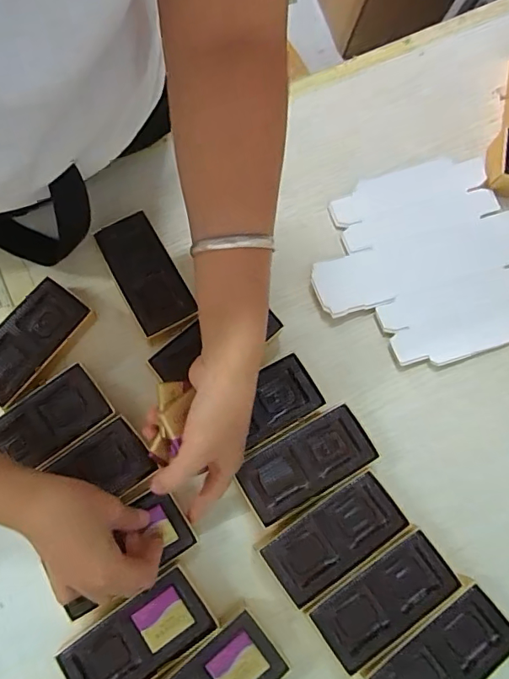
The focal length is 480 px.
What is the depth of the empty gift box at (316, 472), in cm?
40.4
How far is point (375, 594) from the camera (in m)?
0.36
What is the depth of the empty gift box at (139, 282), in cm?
44.2
